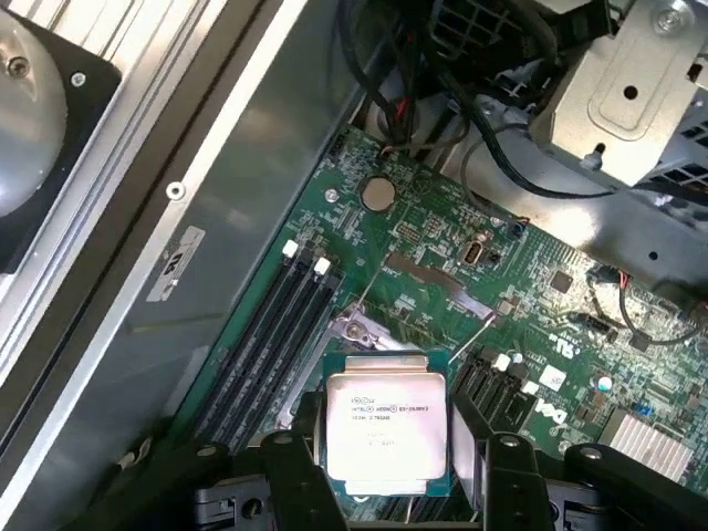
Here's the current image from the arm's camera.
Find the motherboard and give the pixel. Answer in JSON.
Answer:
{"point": [553, 331]}
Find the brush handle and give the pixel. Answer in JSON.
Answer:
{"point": null}
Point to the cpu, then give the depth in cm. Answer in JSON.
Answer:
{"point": [388, 433], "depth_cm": 14.0}
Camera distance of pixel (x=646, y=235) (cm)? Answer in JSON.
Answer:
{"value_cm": 27.5}
